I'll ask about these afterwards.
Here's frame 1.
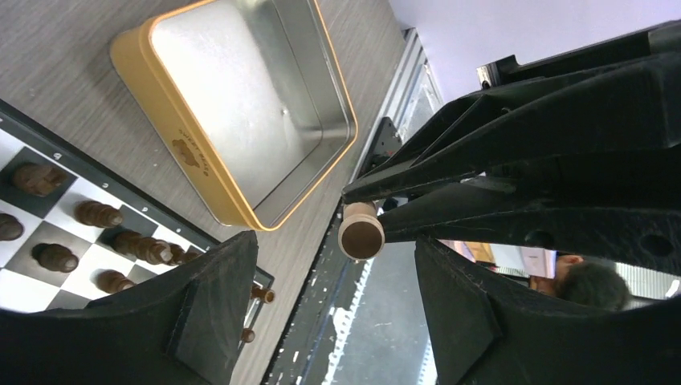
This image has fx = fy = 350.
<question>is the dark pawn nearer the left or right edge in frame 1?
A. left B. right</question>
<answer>A</answer>
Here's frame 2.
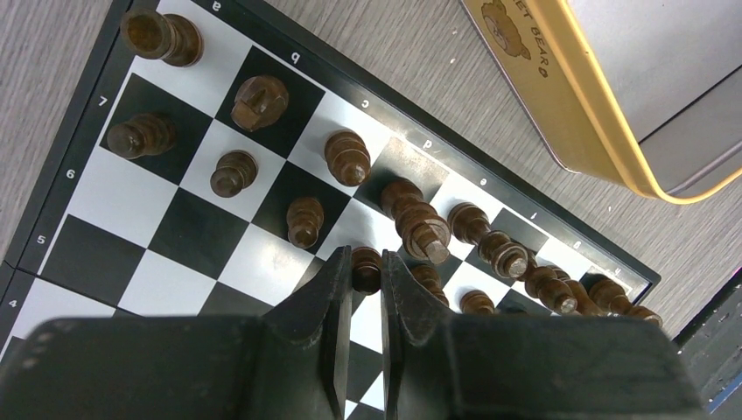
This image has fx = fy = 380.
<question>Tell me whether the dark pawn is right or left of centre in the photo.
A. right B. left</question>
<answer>B</answer>
